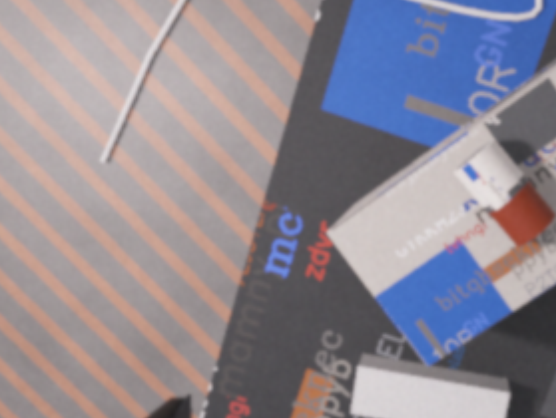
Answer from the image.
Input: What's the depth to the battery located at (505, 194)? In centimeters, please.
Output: 31.6 cm from the camera.
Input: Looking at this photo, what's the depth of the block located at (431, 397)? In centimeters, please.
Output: Its depth is about 44.7 cm.
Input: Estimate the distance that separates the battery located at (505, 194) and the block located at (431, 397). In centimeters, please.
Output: Looks like 18.9 cm.
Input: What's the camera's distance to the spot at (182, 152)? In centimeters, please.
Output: The depth is 48.9 cm.
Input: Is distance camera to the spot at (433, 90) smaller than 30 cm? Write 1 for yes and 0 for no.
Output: 0
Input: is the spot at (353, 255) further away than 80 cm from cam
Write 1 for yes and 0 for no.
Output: 0
